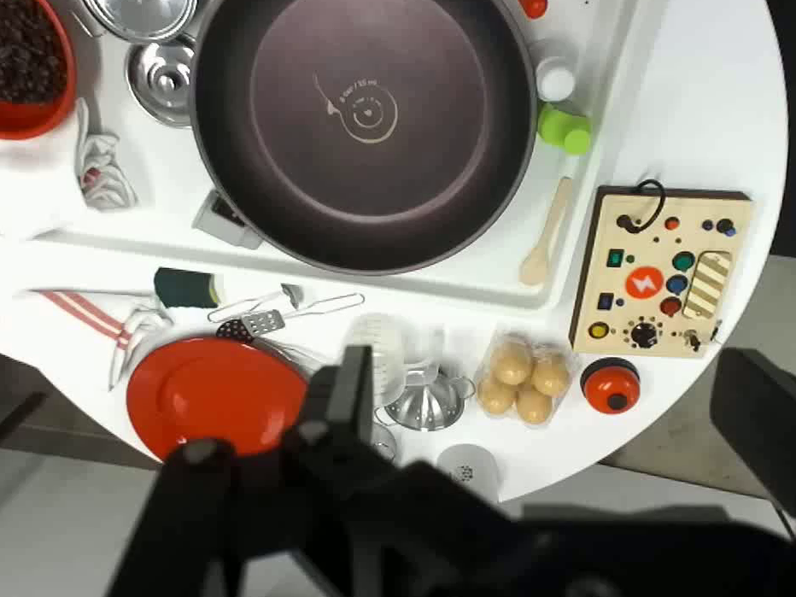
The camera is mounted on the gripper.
measured distance the red plate located at x=214, y=388 to the towel located at x=70, y=330 (centimeters) = 17.8
width across the towel located at x=70, y=330 (centimeters) = 15.8
the tray located at x=605, y=20 or the towel located at x=70, y=330 nearer camera = tray
the red plate located at x=214, y=388 depth value (centimeters) = 78.9
